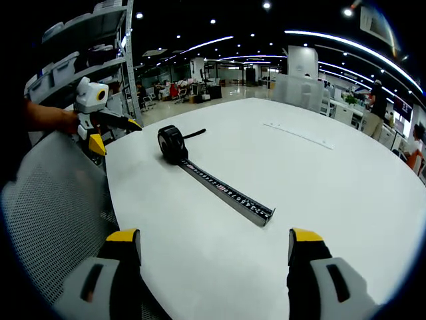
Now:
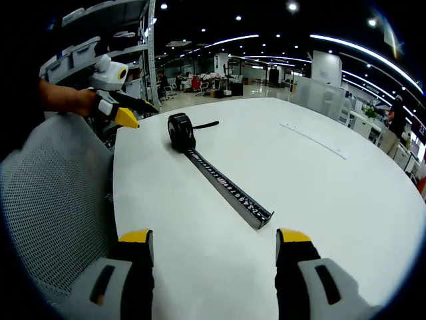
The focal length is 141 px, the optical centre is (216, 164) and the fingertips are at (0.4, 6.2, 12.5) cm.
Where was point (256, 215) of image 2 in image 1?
[259, 213]
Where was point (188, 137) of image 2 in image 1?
[180, 149]
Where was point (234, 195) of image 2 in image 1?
[236, 199]
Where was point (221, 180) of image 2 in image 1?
[220, 186]
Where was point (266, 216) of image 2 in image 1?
[268, 213]
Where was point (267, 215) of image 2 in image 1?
[270, 212]
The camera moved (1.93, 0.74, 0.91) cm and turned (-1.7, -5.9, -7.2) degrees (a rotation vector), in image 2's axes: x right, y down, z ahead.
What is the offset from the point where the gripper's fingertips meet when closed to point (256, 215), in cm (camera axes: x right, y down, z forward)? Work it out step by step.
Same point in image 1: (259, 213)
Lens distortion: small
With the camera's turn undone = (259, 213) rotated by (1.7, 5.9, 7.2) degrees = (268, 216)
Disparity in x = 268 − 256 = 12 px
Pixels from centre = 268 − 216 = 52 px
Depth = (focal length × move right − pixels from centre × move ahead) ÷ disparity = (141 × 1.93 − 52 × 0.91) ÷ 12 = (272.13 − 47.32) ÷ 12 = 224.81 ÷ 12 = 18.7 cm
Right of the camera ≈ 5.8 cm
Down from the camera ≈ 7.2 cm
From the fingertips = (right, down, depth) − fingertips = (5.8, 7.2, 18.7) − (0.4, 6.2, 12.5) = (5.4, 1.0, 6.2) cm
Would closing now pinch that exact spot? no
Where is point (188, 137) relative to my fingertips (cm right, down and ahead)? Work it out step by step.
Same point in image 1: (180, 149)
Lens distortion: small
With the camera's turn undone = (180, 149) rotated by (1.7, 5.9, 7.2) degrees = (197, 142)
Disparity in x = 197 − 188 = 9 px, too small to triangulate
Depth by eye ≈ 32.0 cm
Right of the camera ≈ -6.4 cm
Down from the camera ≈ -6.3 cm
From the fingertips = (right, down, depth) − fingertips = (-6.4, -6.3, 32.0) − (0.4, 6.2, 12.5) = (-6.8, -12.5, 19.5) cm
Would closing now pinch that exact spot? no
